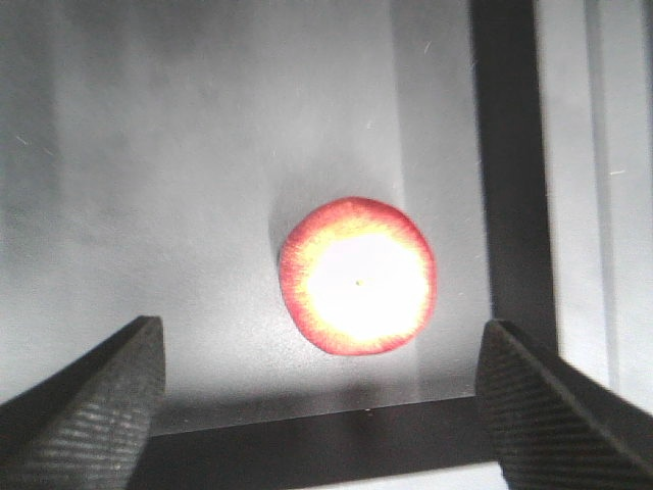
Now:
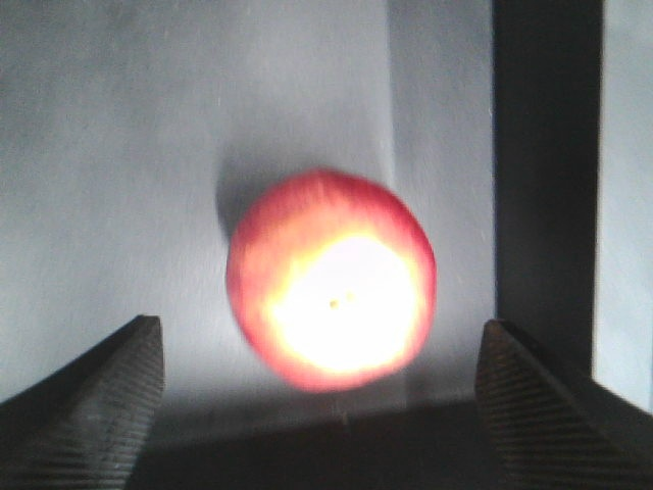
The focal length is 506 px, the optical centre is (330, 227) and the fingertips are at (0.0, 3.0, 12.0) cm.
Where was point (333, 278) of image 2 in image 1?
[358, 264]
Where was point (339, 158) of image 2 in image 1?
[362, 194]
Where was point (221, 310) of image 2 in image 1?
[270, 310]
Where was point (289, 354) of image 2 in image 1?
[324, 324]
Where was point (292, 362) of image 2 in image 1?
[327, 331]
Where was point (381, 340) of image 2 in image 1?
[394, 315]
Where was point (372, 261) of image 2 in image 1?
[387, 253]
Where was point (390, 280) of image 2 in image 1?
[400, 268]
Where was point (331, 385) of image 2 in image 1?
[356, 352]
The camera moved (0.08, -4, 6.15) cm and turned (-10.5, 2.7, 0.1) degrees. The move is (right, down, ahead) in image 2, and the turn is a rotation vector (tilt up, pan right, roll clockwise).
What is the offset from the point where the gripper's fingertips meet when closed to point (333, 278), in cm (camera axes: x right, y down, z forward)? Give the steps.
Same point in image 1: (358, 264)
Lens distortion: small
Without the rotation = (358, 264) rotated by (10.5, -2.7, -0.1) degrees = (334, 171)
Disparity in y = 171 - 278 = -107 px
Pixels from centre = 171 - 227 = -56 px
Depth = (focal length × move down - pixels from centre × move ahead) / disparity = (506 × (-4) - (-56) × 6.15) / (-107) = (-2024 - (-344.4)) / (-107) = -1679.6 / (-107) = 15.7 cm
Right of the camera = (x - centre x) × depth / focal length = (333 - 330) × 15.7 / 506 = 0.1 cm
Down from the camera = (y - centre y) × depth / focal length = (278 - 227) × 15.7 / 506 = 1.6 cm
Offset = (right, down, depth) - fingertips = (0.1, 1.6, 15.7) - (0.0, 3.0, 12.0) = (0.1, -1.4, 3.7) cm
Between the fingers? no
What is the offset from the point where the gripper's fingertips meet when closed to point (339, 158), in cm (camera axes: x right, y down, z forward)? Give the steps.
Same point in image 1: (362, 194)
Lens distortion: small
Without the rotation = (362, 194) rotated by (10.5, -2.7, -0.1) degrees = (338, 99)
Disparity in y = 99 - 158 = -59 px
Pixels from centre = 99 - 227 = -128 px
Depth = (focal length × move down - pixels from centre × move ahead) / disparity = (506 × (-4) - (-128) × 6.15) / (-59) = (-2024 - (-787.2)) / (-59) = -1236.8 / (-59) = 21.0 cm
Right of the camera = (x - centre x) × depth / focal length = (339 - 330) × 21.0 / 506 = 0.4 cm
Down from the camera = (y - centre y) × depth / focal length = (158 - 227) × 21.0 / 506 = -2.9 cm
Offset = (right, down, depth) - fingertips = (0.4, -2.9, 21.0) - (0.0, 3.0, 12.0) = (0.4, -5.9, 9.0) cm
Between the fingers? no
